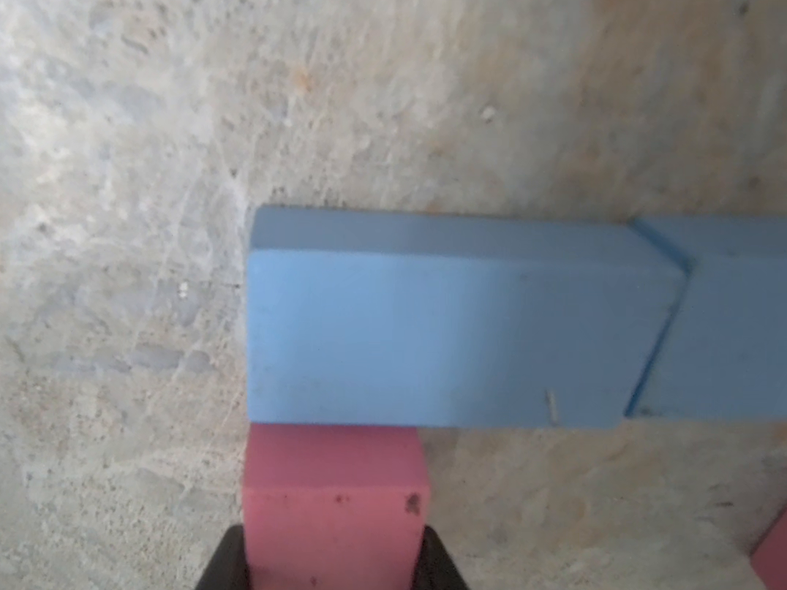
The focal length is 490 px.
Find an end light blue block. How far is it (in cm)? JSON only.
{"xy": [420, 321], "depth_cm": 7.0}
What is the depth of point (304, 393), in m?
0.075
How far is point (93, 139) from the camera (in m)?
0.072
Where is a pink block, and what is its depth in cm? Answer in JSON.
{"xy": [333, 482], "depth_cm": 7.4}
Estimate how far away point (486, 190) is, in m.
0.077
